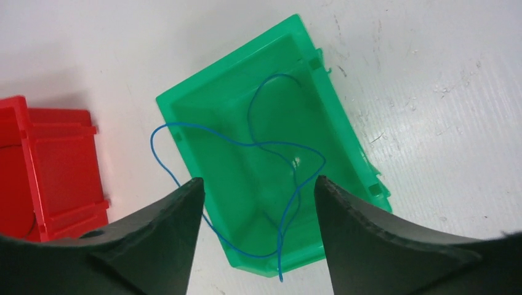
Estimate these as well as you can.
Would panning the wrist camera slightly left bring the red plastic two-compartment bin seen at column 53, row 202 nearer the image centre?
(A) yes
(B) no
(A) yes
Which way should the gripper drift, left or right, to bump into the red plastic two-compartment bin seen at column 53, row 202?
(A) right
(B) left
(B) left
